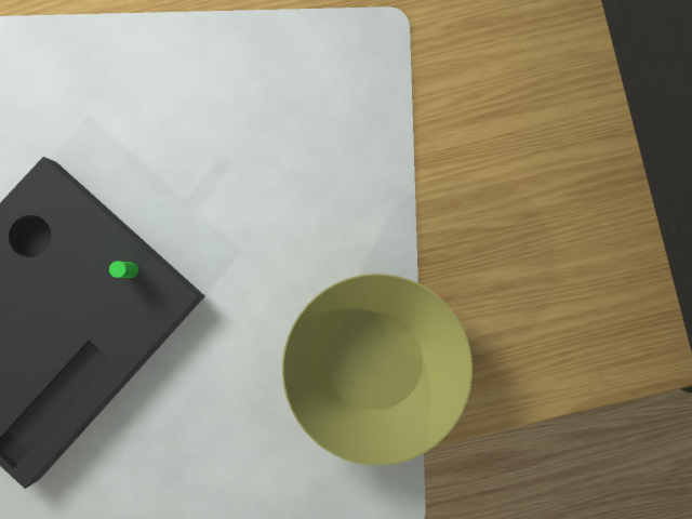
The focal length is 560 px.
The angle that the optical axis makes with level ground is 87 deg.
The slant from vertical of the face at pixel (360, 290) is 35 deg.
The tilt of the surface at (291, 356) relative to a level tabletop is 57 deg.
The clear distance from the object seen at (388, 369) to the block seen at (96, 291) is 3 inches.
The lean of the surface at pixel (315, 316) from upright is 35 deg.
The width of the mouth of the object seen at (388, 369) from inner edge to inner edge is 6 inches.
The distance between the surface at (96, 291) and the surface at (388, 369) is 10 inches.
